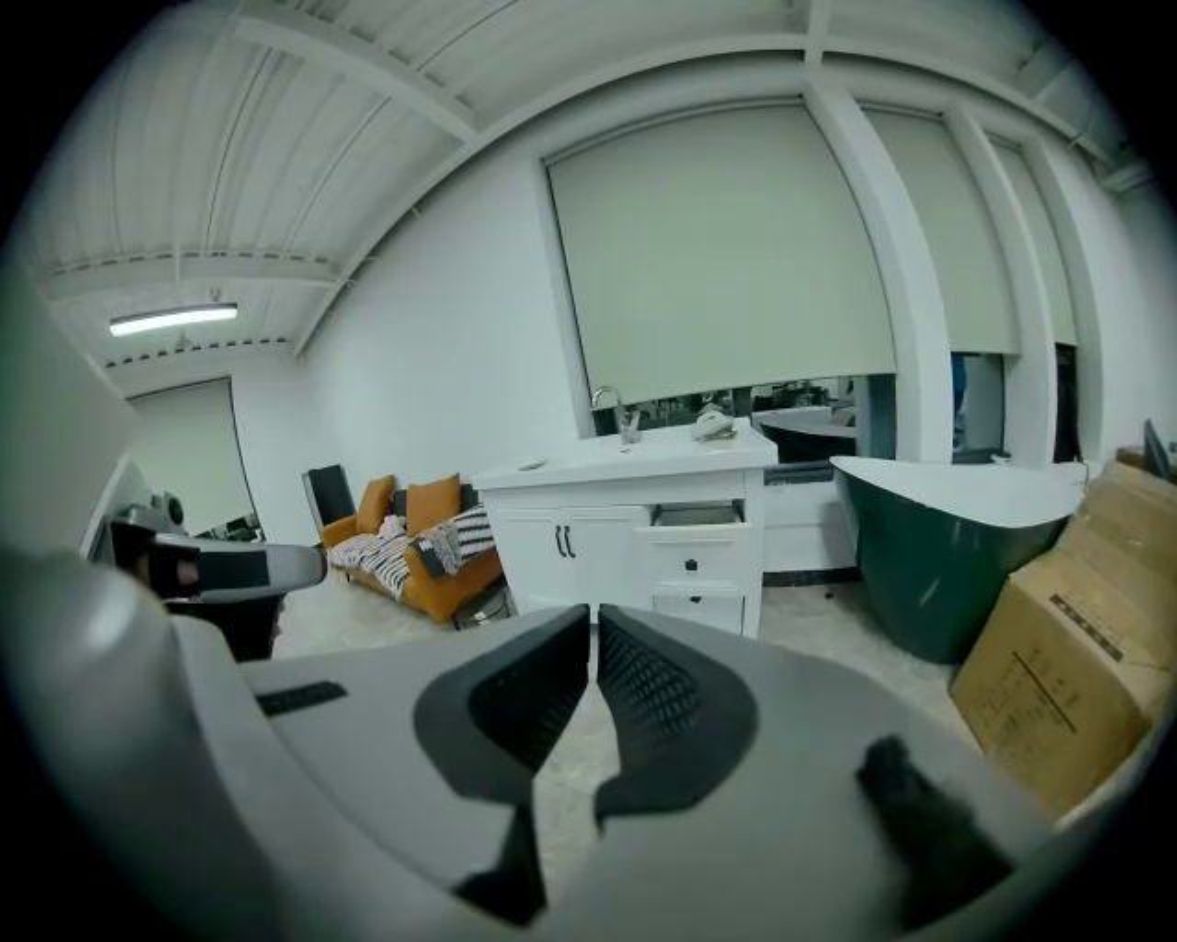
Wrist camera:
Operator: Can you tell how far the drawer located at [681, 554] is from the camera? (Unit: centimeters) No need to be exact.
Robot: 70 centimeters.
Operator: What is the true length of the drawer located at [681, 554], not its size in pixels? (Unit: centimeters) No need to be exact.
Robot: 29 centimeters.
